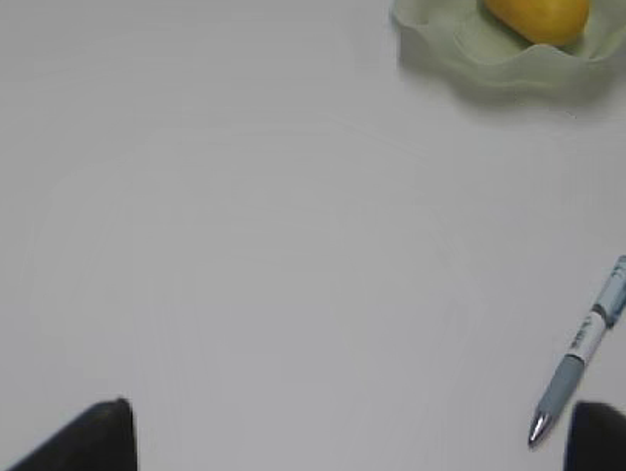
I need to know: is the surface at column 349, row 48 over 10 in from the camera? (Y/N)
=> Y.
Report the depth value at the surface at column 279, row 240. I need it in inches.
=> 19 in.
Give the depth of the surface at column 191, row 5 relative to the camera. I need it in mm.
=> 657 mm.
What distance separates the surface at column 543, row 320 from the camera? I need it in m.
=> 0.42 m.
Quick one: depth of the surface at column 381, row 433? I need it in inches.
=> 15 in.
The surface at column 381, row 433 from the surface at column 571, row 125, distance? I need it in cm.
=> 28 cm.
